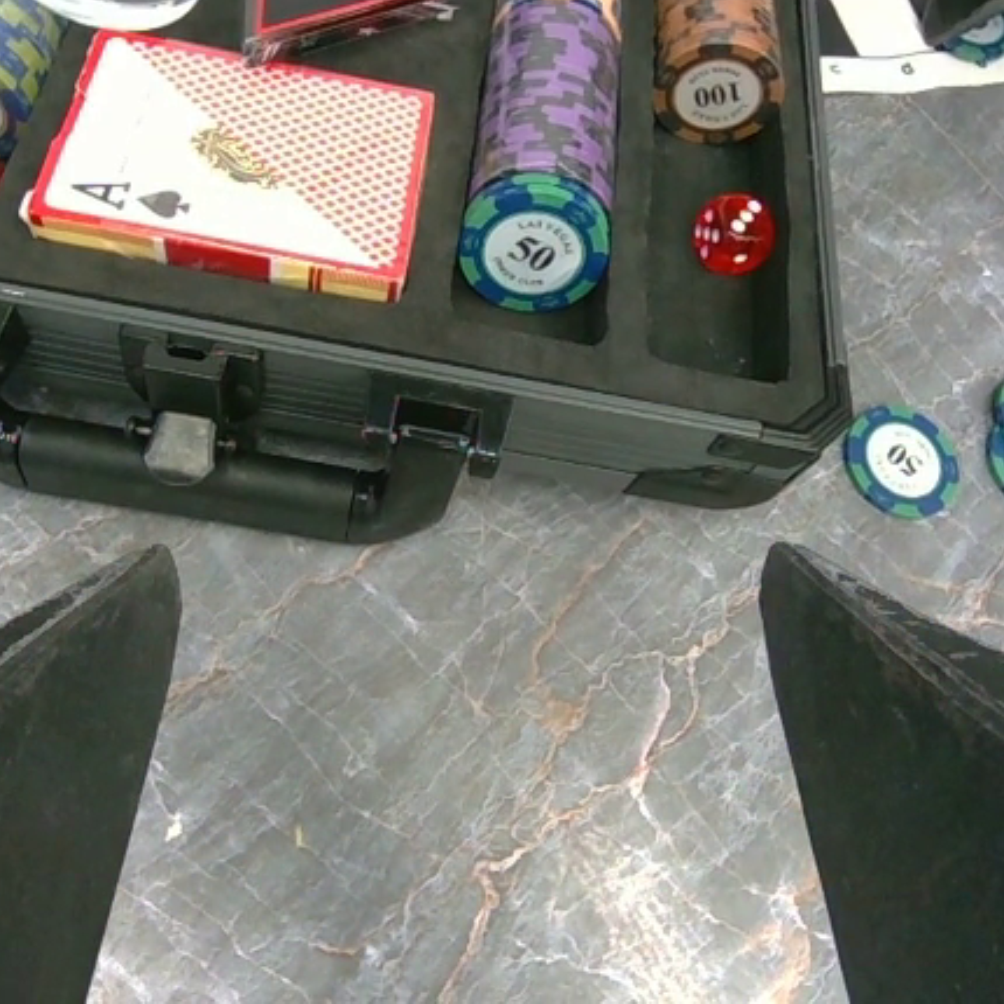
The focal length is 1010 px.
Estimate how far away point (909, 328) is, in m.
0.36
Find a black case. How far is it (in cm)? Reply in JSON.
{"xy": [173, 391], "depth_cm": 24.1}
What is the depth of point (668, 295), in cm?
29.9
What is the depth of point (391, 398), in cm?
24.5
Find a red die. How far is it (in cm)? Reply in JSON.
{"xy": [731, 227], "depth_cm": 29.3}
